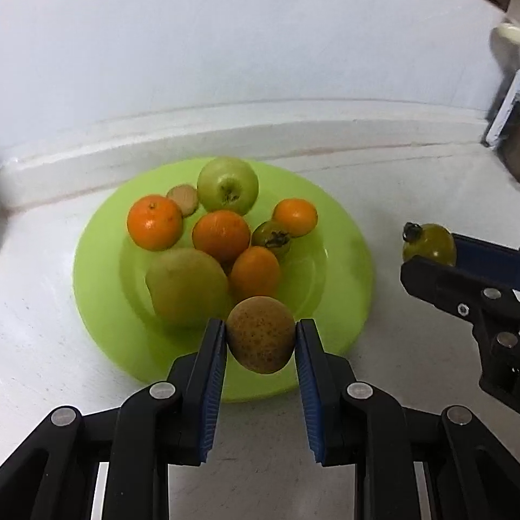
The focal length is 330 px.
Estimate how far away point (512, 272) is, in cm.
12.4
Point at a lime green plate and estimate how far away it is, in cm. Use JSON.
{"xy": [340, 277], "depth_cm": 24.3}
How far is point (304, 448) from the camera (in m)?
0.172
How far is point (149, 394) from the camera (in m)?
0.076
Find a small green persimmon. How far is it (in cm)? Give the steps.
Position in the image: (271, 239)
Edges: (255, 229), (289, 244)
Size in the image = √((289 - 255)² + (244 - 229)²) = 37 px
Real size ≈ 2.7 cm
Depth = focal length · real size / size in the image = 330 · 2.7 / 37 = 24.1 cm
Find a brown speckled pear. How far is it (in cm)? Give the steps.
Position in the image: (260, 334)
Edges: (260, 296), (260, 374)
Size in the image = 374 - 296 = 78 px
Real size ≈ 2.8 cm
Depth = focal length · real size / size in the image = 330 · 2.8 / 78 = 11.8 cm
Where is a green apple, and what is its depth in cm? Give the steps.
Position in the image: (228, 192)
Edges: (196, 182), (258, 187)
Size in the image = √((258 - 196)² + (187 - 182)²) = 62 px
Real size ≈ 5.0 cm
Depth = focal length · real size / size in the image = 330 · 5.0 / 62 = 26.6 cm
